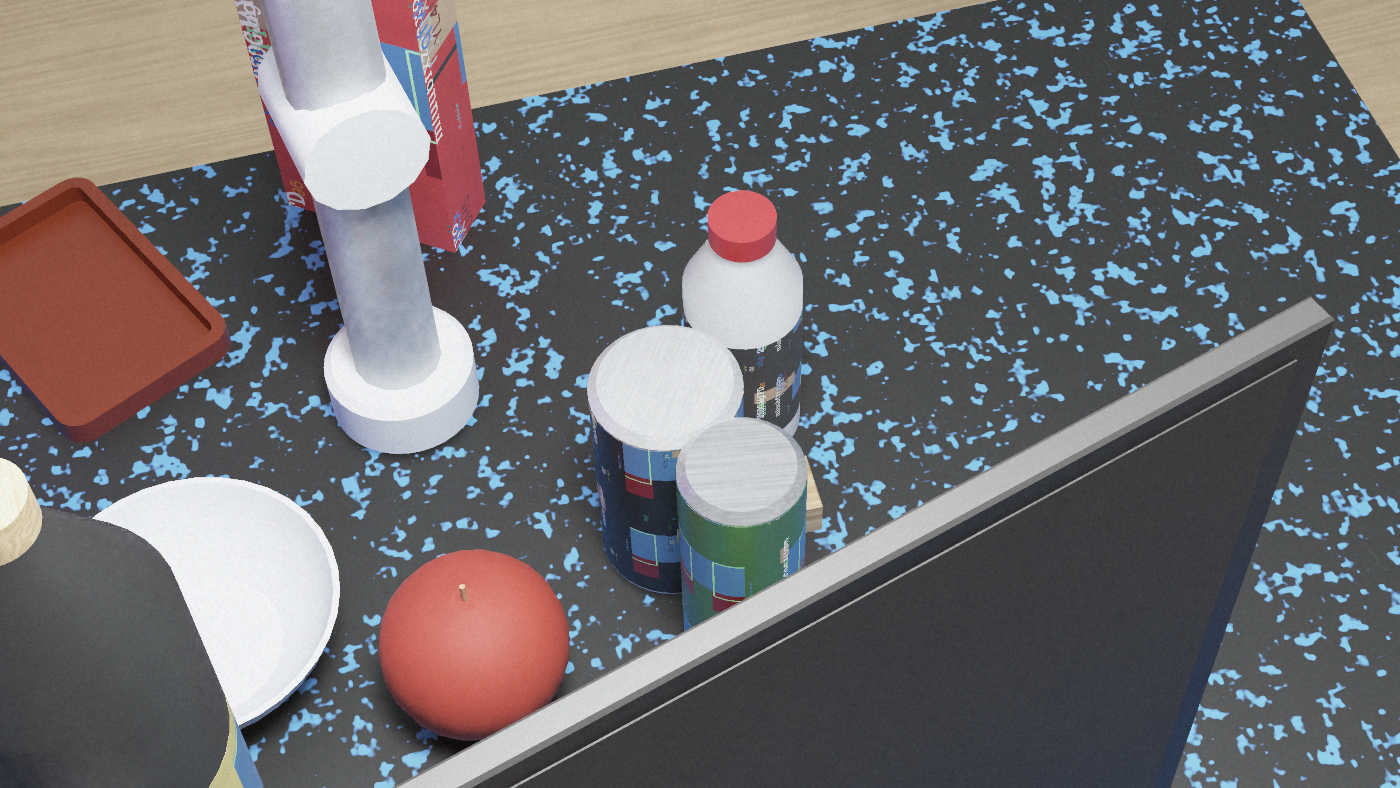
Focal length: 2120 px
Input: The bottle at [750, 303] is how far from the tray at [96, 312]? In cm, please. No need to be exact.
Output: 36 centimetres.
Input: I need to know if the bottle at [750, 303] is closer than 60 centimetres to the camera. Yes or no?
Output: No.
Input: What's the depth to the point at [1378, 301]? In cm, please. No need to be exact.
Output: 106 centimetres.
Input: What is the direct line distance between the point at [995, 283] and the point at [757, 528]? In cm, please. No need to be exact.
Output: 29 centimetres.
Input: Estimate, in the real 3D scene, the distance from the can at [738, 513] to the point at [246, 657]. In cm, please. No need to be exact.
Output: 26 centimetres.
